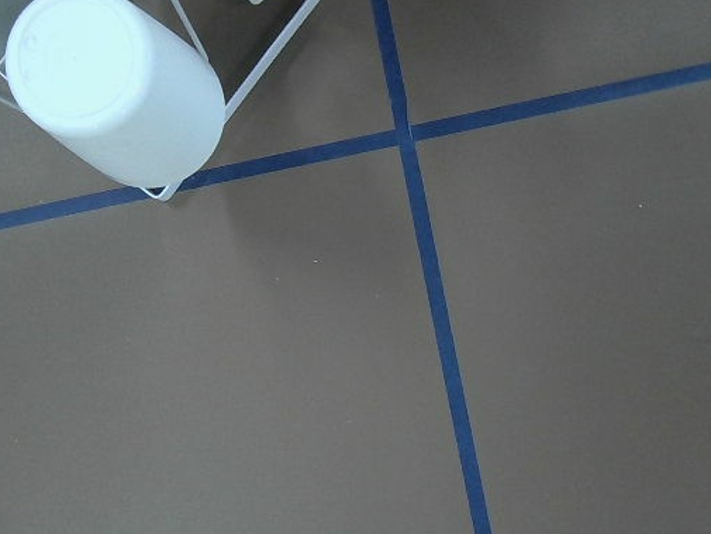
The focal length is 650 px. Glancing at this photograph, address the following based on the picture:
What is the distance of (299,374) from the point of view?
15.84 inches

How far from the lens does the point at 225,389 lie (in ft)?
1.325

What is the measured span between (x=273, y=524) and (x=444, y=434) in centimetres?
12.0

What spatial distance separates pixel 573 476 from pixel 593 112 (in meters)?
0.218

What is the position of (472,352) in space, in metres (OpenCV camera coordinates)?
(0.071, 0.052, 0.398)

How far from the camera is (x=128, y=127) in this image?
255 millimetres

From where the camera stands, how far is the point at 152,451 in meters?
0.405

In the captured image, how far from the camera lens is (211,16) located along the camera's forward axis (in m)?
0.408

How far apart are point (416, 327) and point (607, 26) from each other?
21.1 centimetres

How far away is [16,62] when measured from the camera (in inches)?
9.63

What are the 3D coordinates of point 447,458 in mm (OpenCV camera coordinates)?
(56, 117, 398)

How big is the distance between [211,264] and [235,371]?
0.225 ft

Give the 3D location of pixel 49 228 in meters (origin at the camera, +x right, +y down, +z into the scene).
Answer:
(-0.195, -0.024, 0.411)

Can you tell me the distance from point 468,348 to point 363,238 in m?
0.092

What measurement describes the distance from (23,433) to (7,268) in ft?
0.350

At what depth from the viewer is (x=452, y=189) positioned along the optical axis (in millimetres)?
401

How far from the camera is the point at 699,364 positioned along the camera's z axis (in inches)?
15.46

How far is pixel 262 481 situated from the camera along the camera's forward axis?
40.2 cm
